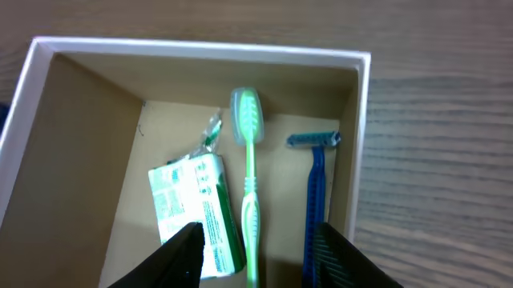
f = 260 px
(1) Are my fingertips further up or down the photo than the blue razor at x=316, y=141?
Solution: In the photo, the fingertips appear further down.
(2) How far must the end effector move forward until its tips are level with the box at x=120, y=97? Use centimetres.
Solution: The approach depth from the fingertips to the box at x=120, y=97 is about 13.9 centimetres.
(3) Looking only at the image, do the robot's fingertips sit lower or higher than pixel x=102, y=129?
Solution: In the image, the robot's fingertips appear lower than pixel x=102, y=129.
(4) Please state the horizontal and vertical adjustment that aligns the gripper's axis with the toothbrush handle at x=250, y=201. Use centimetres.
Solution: To line the gripper up with the toothbrush handle at x=250, y=201 in its own frame, it should move 0.3 centimetres to the left and 3.6 centimetres down.
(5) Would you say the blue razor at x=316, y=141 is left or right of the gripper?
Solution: In the photo, the blue razor at x=316, y=141 is found to the right of the gripper.
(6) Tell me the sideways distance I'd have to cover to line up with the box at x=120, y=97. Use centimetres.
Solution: The left/right displacement of the box at x=120, y=97 relative to the tool tip is 11.2 centimetres to the left.
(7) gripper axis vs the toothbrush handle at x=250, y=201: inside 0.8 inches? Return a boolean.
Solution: False
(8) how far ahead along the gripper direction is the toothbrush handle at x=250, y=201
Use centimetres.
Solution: Only counting the approach direction, the toothbrush handle at x=250, y=201 is forward of the fingertip plane by 7.0 centimetres.
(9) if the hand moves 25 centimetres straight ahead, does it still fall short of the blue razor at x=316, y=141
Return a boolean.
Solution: False
